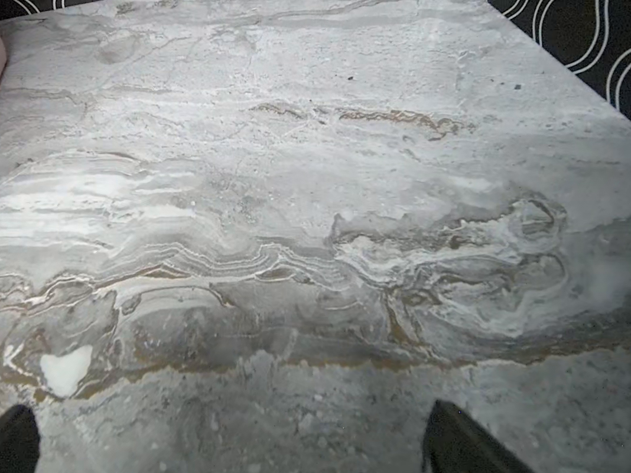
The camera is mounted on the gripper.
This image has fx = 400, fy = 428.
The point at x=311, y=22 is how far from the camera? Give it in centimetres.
31 cm
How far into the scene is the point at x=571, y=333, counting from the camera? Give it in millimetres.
179 mm
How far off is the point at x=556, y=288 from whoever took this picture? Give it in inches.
7 in
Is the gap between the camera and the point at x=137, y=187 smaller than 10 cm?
nope
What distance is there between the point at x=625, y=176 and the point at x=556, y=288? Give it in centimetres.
8 cm
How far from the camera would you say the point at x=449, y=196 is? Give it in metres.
0.21 m
